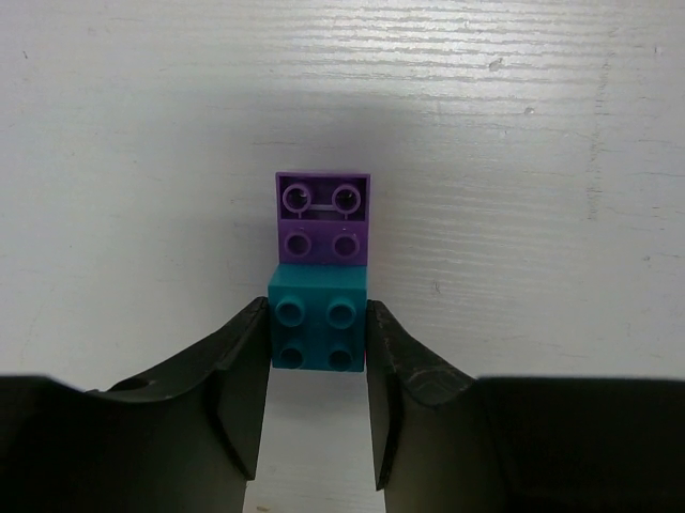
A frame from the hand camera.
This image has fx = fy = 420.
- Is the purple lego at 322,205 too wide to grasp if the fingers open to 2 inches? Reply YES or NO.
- NO
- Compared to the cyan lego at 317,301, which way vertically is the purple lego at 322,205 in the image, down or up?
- up
